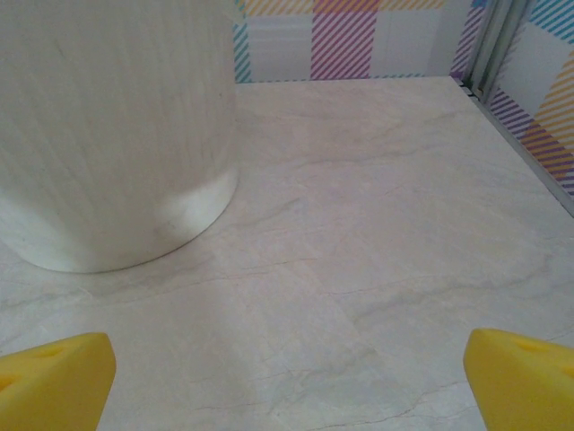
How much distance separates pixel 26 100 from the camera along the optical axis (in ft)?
0.537

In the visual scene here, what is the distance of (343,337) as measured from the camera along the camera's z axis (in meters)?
0.234

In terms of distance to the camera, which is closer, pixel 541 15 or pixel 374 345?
pixel 374 345

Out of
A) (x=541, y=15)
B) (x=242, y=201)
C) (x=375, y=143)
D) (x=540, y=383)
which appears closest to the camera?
(x=540, y=383)

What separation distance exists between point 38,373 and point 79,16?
5.68 inches

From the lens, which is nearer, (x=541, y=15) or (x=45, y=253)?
(x=45, y=253)

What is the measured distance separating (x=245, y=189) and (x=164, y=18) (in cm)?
18.1

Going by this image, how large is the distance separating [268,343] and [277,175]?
6.85 inches

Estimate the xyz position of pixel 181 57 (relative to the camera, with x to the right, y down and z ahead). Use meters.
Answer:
(-0.056, -0.088, 0.194)

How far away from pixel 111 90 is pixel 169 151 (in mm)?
54

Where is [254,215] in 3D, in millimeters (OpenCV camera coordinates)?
(-25, -1, 313)

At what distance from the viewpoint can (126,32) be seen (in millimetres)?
162

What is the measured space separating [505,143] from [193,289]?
0.365 metres

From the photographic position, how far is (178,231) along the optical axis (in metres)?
0.274

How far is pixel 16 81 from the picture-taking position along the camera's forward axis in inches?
6.17

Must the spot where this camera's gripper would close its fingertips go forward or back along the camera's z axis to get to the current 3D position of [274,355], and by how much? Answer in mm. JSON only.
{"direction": "forward", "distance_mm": 133}

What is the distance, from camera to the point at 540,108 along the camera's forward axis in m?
0.438

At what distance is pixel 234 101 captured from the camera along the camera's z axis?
28.0 centimetres

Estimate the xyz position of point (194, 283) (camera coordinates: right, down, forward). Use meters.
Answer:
(-0.067, 0.050, 0.264)

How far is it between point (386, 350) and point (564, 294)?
0.144 metres

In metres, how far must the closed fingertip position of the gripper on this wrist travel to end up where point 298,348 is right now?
0.145

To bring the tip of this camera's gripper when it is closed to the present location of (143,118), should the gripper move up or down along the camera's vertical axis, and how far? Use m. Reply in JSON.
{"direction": "up", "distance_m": 0.090}

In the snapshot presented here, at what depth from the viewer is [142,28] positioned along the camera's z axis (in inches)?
6.55

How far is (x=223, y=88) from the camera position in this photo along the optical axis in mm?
245

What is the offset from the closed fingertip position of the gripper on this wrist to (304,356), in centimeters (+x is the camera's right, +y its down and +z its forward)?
(1.2, 5.5, 13.2)

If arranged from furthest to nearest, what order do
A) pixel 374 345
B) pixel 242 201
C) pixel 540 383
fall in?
1. pixel 242 201
2. pixel 374 345
3. pixel 540 383

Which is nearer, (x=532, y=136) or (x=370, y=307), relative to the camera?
(x=370, y=307)
